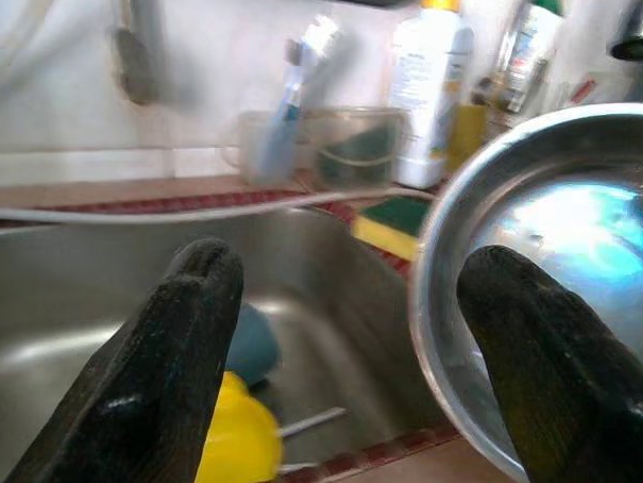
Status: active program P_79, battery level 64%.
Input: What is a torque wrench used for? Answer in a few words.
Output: Tightening bolts to a set torque
Input: How far back from the lens is the bowl at column 551, row 246? Tell me briefly.
Output: Depth: 0.183 m.
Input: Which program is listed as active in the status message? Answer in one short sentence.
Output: The active program is P_79.
Input: Which is further off, the point at column 488, row 62 or the point at column 292, row 394? Tell me briefly.
Output: The point at column 488, row 62, I'd say.
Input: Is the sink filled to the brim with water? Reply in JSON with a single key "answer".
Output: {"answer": "no"}
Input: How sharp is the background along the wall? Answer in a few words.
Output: Soft and somewhat blurry
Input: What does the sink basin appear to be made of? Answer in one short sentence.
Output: The sink basin appears to be made of stainless steel.
